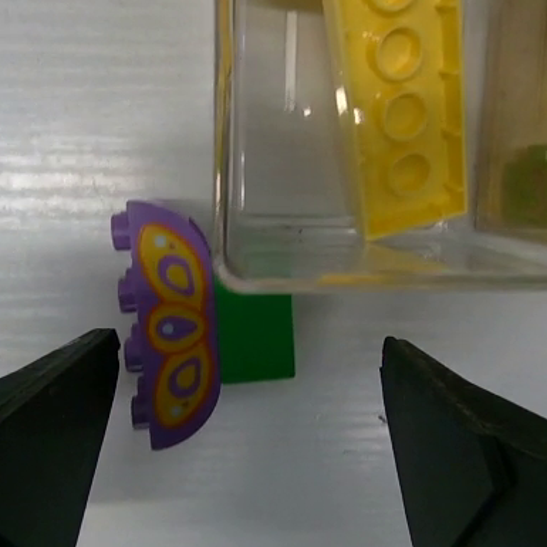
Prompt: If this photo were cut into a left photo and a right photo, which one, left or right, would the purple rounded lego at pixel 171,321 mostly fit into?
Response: left

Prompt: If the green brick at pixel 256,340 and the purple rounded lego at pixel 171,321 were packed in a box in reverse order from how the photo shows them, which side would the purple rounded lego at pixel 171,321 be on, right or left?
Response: right

